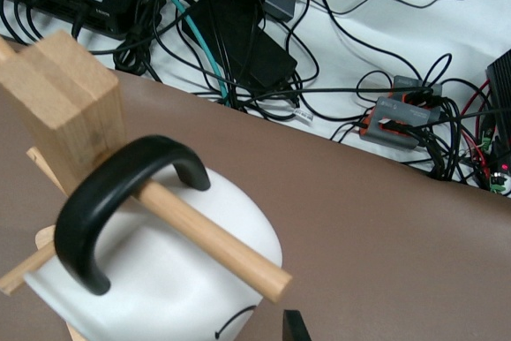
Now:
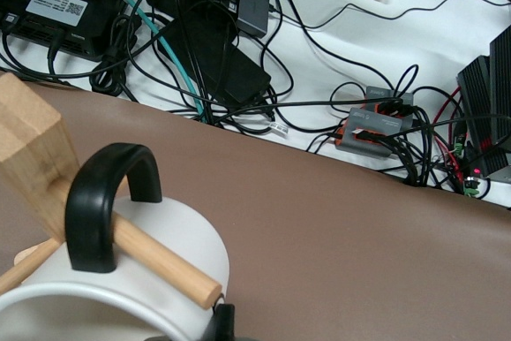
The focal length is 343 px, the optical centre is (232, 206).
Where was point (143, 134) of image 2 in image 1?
[165, 116]
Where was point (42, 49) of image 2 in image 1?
[65, 24]
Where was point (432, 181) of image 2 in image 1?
[458, 176]
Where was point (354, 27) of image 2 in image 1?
[382, 15]
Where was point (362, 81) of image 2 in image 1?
[388, 70]
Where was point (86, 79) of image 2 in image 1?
[110, 56]
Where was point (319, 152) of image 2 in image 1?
[343, 141]
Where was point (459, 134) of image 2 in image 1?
[487, 129]
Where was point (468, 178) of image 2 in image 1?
[495, 174]
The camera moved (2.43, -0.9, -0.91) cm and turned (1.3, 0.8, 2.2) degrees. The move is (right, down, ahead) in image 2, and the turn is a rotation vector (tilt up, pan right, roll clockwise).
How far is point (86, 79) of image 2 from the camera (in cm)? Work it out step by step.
Match in image 1: (110, 56)
Lens distortion: small
Without the rotation = (110, 56) rotated by (-1.3, -0.8, -2.2) degrees = (100, 69)
Shift in x = 100 − 86 = 14 px
Pixels from centre = 100 − 232 = -132 px
Depth = (focal length × move right − pixels from centre × move ahead) ÷ shift = (343 × 2.43 − (-132) × (-0.91)) ÷ 14 = (833.49 − 120.12) ÷ 14 = 713.37 ÷ 14 = 51.0 cm
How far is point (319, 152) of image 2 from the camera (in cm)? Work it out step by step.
Match in image 1: (343, 141)
Lens distortion: small
Without the rotation = (343, 141) rotated by (-1.3, -0.8, -2.2) degrees = (335, 145)
Shift in x = 335 − 319 = 16 px
Pixels from centre = 335 − 232 = 103 px
Depth = (focal length × move right − pixels from centre × move ahead) ÷ shift = (343 × 2.43 − 103 × (-0.91)) ÷ 16 = (833.49 − (-93.73)) ÷ 16 = 927.22 ÷ 16 = 58.0 cm
